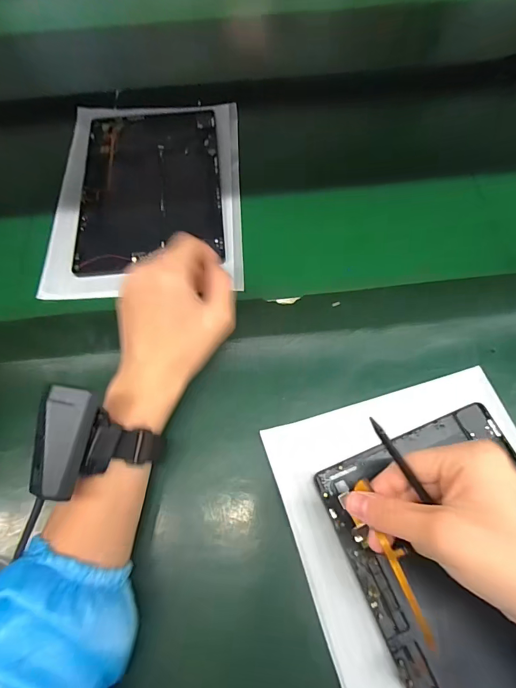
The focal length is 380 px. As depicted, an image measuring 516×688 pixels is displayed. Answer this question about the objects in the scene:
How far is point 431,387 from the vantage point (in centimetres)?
33.2

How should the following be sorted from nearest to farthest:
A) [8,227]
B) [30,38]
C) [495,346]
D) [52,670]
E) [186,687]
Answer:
[52,670], [186,687], [495,346], [30,38], [8,227]

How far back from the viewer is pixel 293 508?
28.6 centimetres

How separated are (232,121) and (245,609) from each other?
1.697 ft

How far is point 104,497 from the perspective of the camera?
0.827ft

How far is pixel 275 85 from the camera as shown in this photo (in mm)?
580

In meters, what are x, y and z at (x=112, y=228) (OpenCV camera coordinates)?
(-0.158, -0.126, 0.412)

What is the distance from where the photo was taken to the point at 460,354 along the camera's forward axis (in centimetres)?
34.2

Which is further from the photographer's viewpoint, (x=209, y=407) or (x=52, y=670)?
(x=209, y=407)

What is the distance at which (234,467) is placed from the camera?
0.32 meters

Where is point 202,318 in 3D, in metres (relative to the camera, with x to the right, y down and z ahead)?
(-0.043, -0.020, 0.293)

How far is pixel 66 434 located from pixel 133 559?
109mm

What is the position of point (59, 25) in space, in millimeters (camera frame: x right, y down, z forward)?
(-490, -783, 936)

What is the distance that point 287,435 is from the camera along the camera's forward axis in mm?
310

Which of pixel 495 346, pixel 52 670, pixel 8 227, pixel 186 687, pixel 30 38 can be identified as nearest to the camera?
pixel 52 670

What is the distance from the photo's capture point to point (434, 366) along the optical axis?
1.114 feet

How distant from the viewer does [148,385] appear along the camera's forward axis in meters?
0.29

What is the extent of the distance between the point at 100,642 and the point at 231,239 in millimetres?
343

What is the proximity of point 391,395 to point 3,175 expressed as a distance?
111.4cm

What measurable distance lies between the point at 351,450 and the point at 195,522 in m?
0.14

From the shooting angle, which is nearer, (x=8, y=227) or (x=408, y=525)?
(x=408, y=525)

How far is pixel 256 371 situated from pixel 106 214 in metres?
0.25
